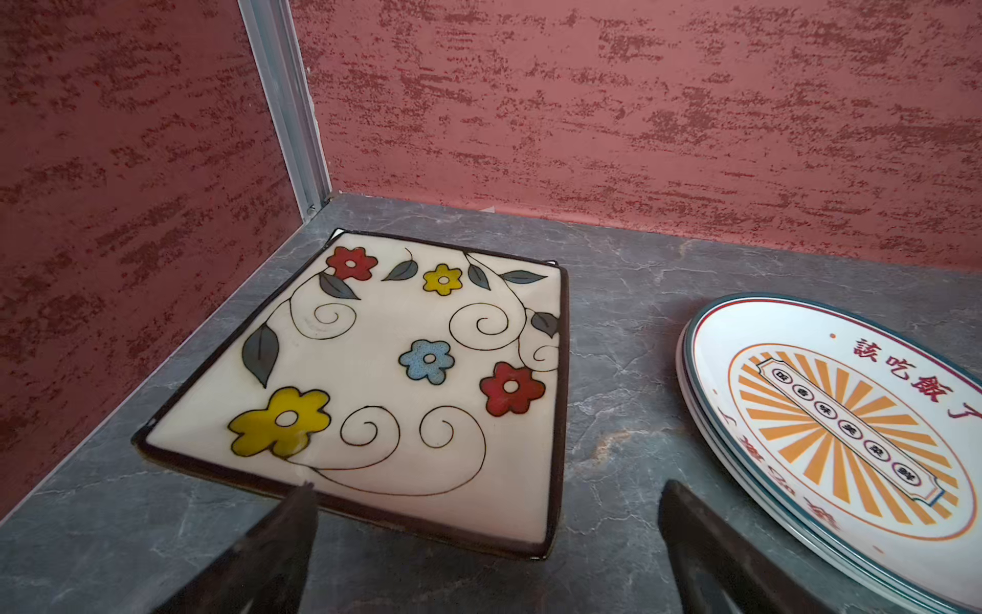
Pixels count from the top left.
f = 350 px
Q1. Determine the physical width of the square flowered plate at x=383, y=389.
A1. 21.5 centimetres.

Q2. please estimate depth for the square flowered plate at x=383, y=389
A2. 21.1 centimetres.

